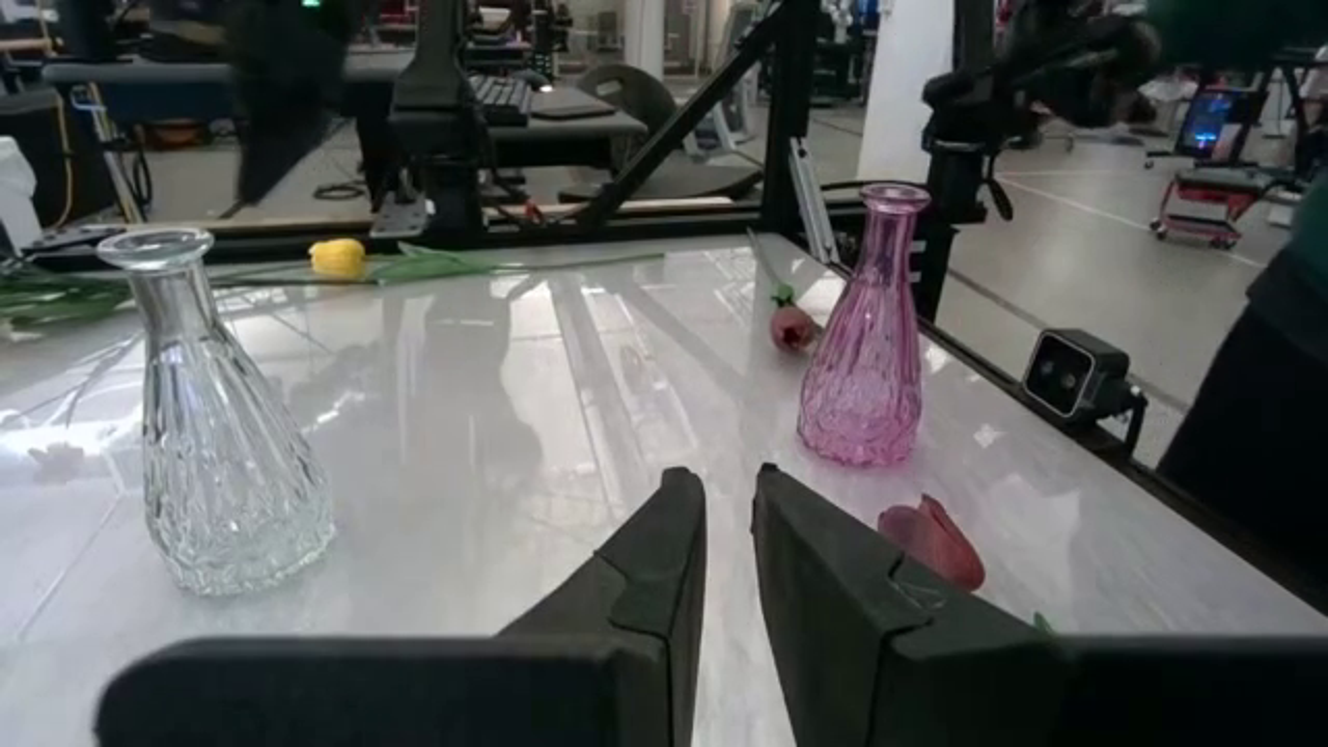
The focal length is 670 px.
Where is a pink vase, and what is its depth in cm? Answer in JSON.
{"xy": [860, 416], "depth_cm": 36.8}
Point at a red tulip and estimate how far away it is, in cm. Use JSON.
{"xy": [920, 528], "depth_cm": 28.1}
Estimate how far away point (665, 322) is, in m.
0.56
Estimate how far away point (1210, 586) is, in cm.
30.7
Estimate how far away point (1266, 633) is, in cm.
28.4
